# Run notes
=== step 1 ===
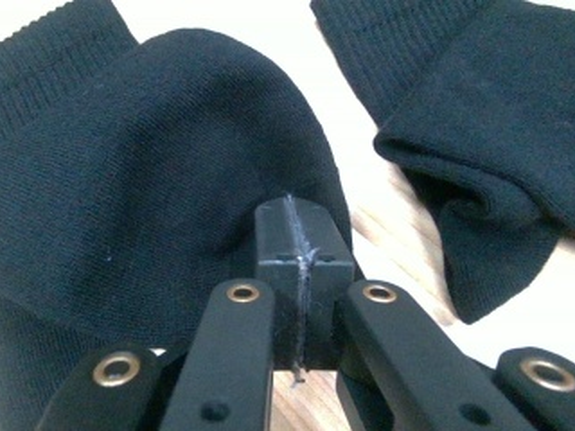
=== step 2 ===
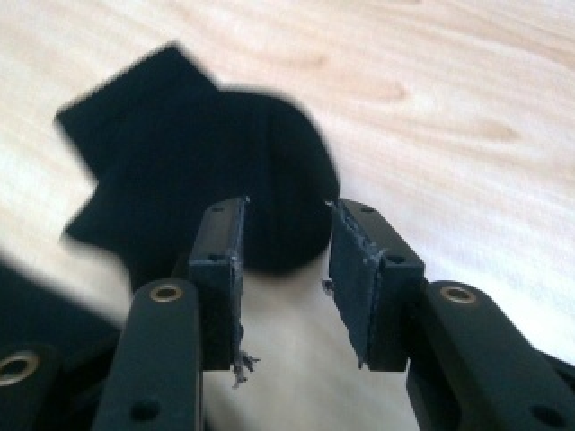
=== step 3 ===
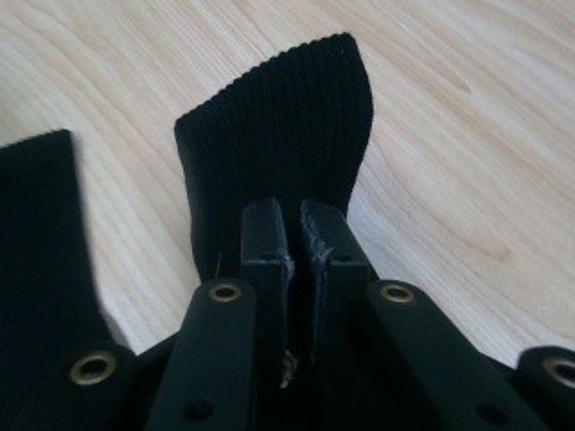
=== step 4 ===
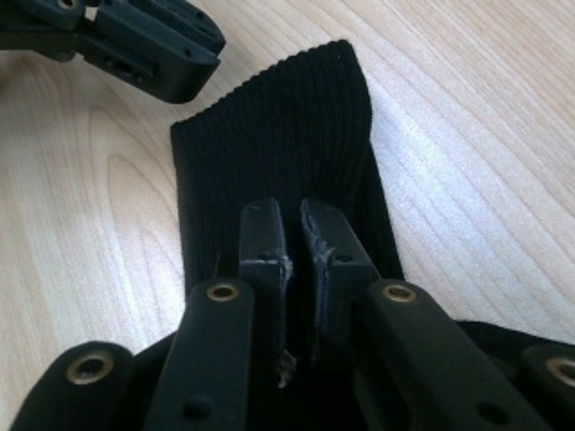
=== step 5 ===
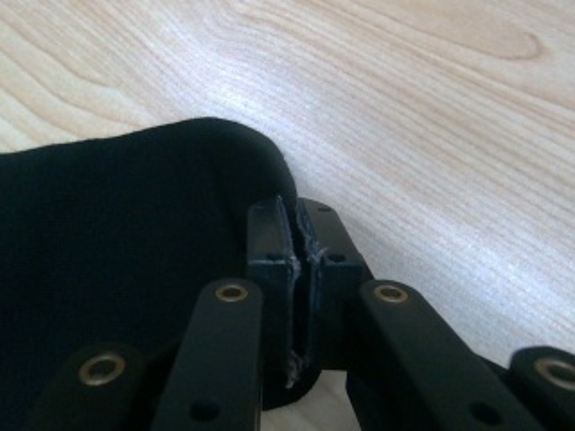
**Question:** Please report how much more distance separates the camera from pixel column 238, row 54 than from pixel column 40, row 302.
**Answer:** Pixel column 238, row 54 is 43 millimeters farther back.

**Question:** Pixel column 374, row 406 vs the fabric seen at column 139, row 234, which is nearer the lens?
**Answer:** Going with pixel column 374, row 406.

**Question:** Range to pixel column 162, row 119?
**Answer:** Its depth is about 122 millimeters.

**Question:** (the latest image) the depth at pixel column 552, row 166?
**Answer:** Depth: 125 millimeters.

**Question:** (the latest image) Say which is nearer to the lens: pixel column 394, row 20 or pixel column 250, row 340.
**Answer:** Pixel column 250, row 340.

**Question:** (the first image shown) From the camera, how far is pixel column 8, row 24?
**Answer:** Somewhere near 141 millimeters.

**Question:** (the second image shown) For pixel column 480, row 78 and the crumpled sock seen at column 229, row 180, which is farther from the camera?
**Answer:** Pixel column 480, row 78 sits farther back.

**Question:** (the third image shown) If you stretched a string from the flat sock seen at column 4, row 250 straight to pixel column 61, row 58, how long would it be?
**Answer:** ~117 millimeters

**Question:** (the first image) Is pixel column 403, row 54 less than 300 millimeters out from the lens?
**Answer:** yes

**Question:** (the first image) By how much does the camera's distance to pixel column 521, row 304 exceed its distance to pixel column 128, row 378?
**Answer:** 62 millimeters, approximately.

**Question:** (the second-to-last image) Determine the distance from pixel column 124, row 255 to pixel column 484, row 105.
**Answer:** Straight line: 144 millimeters.

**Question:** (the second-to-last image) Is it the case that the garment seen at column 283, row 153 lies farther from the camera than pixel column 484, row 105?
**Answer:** no

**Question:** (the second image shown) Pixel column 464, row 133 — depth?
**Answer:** Depth: 179 millimeters.

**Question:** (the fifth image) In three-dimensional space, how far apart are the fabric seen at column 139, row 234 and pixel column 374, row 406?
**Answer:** 63 millimeters or so.

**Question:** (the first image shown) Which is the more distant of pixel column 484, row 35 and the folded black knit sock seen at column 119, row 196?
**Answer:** Pixel column 484, row 35 lies farther out.

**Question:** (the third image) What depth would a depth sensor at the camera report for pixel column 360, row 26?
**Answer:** 238 millimeters from the camera.

